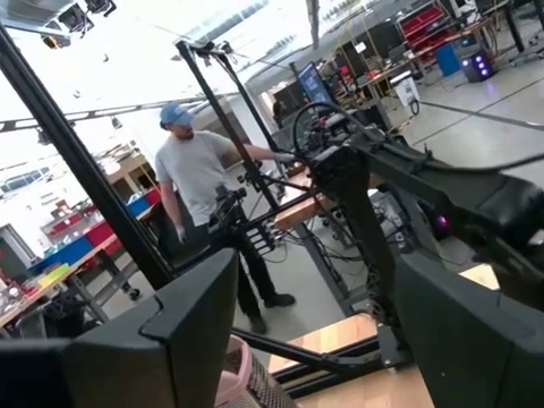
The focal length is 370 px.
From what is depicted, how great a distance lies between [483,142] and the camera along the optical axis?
357.7 cm

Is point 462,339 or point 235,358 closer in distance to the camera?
point 462,339

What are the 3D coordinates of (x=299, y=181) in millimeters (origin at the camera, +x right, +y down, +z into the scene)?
(179, -141, 2340)

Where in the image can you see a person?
(201, 180)

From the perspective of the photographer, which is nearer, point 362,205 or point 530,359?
point 530,359

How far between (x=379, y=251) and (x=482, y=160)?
126.06 inches

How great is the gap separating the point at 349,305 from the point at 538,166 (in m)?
1.872

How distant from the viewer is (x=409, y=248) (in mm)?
2258

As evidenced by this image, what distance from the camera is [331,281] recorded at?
214.4cm

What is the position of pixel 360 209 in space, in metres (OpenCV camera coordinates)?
(0.132, 0.007, 0.543)

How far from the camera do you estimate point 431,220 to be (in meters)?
2.534

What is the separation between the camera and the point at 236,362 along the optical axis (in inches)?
24.72

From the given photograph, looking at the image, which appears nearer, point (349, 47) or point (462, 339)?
point (462, 339)

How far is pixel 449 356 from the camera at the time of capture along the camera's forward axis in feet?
0.248

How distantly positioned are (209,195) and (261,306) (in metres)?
1.107

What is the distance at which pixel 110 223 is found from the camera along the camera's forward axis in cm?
68.1

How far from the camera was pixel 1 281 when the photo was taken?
3.147 meters

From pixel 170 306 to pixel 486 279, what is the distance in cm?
81.5
